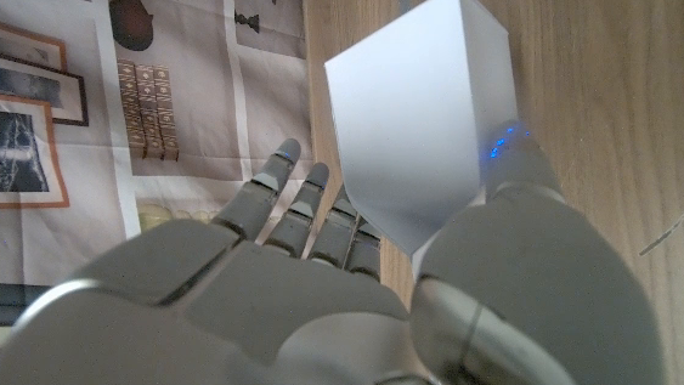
What is the distance between the surface at 567,113 and the surface at 55,215, measured point to point? Answer: 53.4 centimeters
Compare the depth of the surface at 648,168 and the surface at 567,113; which is closer to the camera? Answer: the surface at 648,168
Please compare the surface at 662,288 and the surface at 55,173 and say which is nearer to the camera. Answer: the surface at 662,288
Tell me if the surface at 599,50 is nearer to the camera than 40 centimeters. Return a boolean. Answer: true
Pick the nearer of the surface at 603,220 and the surface at 55,215. Answer: the surface at 603,220
How far is the surface at 599,50 to the surface at 648,168? Answer: 8.4 centimeters
